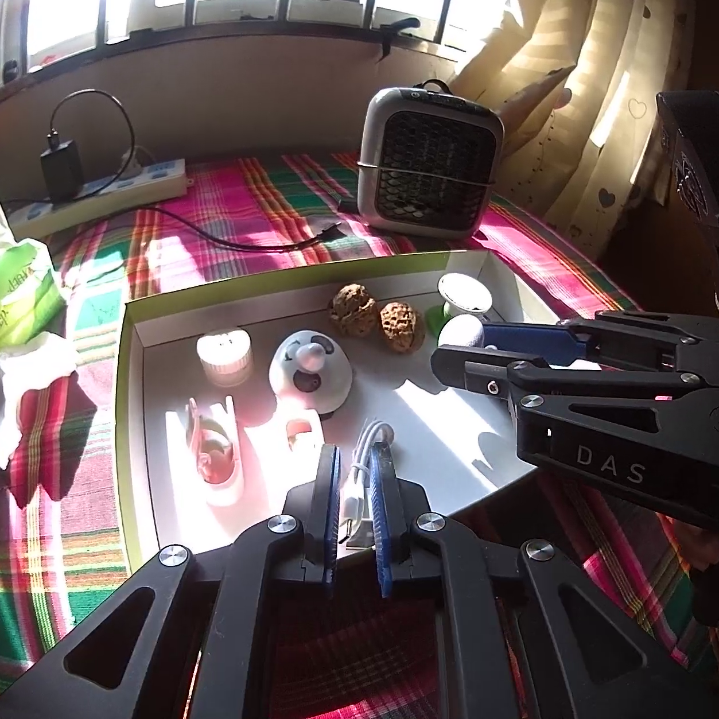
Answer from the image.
How wide does the hand have to open to take the small white jar in cm?
2.5

Which one is closer up, the panda-faced dome or the grey desk fan?
panda-faced dome

For my depth test, please say which of the power strip and the small white jar is the farther object.
power strip

